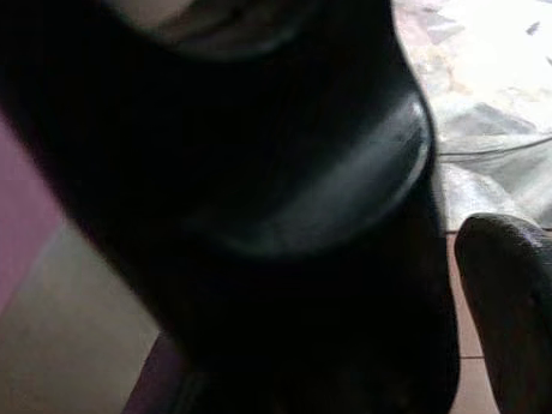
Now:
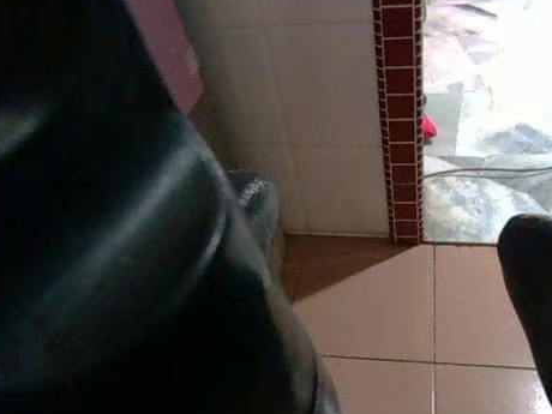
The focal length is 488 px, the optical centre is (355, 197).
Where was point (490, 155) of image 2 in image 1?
[451, 138]
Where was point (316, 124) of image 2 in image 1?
hidden
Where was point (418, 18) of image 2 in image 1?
hidden
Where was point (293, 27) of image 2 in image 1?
hidden
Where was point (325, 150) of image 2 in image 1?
hidden
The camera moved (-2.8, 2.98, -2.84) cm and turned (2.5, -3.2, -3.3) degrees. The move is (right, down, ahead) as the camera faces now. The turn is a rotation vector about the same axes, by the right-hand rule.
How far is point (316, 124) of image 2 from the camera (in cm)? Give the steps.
In image 1: hidden, so can't triangulate
Depth by eye ≈ 90.6 cm
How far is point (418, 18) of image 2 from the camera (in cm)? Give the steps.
In image 1: hidden, so can't triangulate
Depth by eye ≈ 74.1 cm
